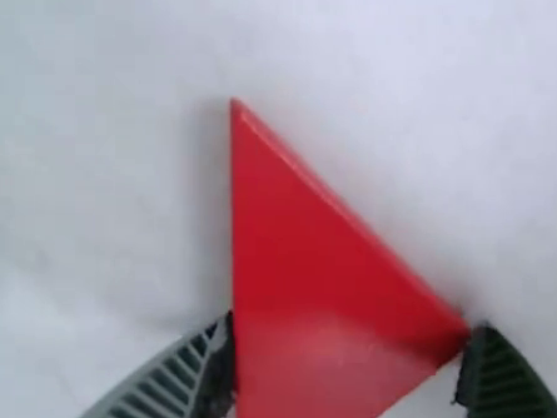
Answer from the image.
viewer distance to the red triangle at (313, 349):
11.7 cm
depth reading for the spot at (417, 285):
11.2 cm
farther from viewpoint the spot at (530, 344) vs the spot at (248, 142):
The spot at (530, 344)
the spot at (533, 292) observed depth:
11.8 cm
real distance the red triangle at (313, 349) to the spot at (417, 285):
2.5 cm
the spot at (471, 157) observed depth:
10.7 cm
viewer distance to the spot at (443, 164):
10.8 cm
